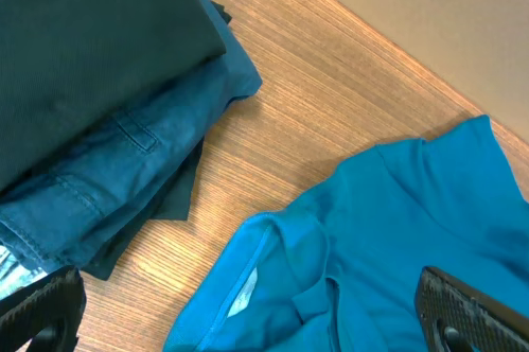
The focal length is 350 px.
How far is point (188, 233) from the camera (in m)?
0.312
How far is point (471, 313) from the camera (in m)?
0.072
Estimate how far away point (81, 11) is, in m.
0.196
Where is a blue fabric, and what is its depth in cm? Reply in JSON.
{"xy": [57, 215], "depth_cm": 20.1}
